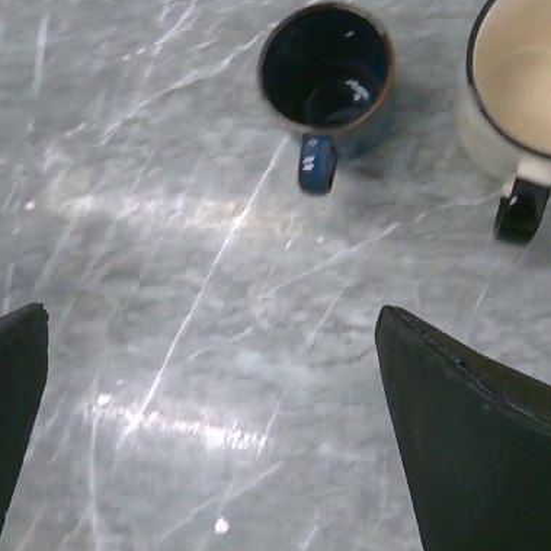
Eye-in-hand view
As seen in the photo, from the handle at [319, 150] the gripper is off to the left.
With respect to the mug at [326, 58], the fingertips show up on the left side of the frame.
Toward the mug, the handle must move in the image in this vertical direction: up.
